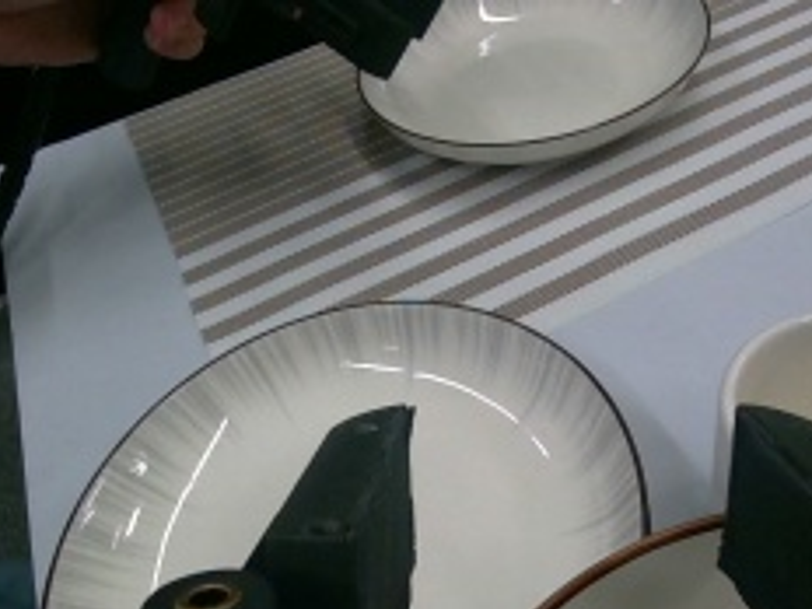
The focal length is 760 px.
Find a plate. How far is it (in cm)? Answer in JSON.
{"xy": [530, 481], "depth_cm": 25.0}
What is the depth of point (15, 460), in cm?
120.7
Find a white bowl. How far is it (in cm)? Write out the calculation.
Position in the image: (533, 78)
Opposite edges: (362, 82), (684, 82)
Span in pixels = 684 - 362 = 322 px
Actual span ~ 16.4 cm
Depth = focal length * actual span / span in pixels = 760 * 16.4 / 322 = 38.7 cm
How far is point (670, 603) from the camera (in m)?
0.119
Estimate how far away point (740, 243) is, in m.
0.321
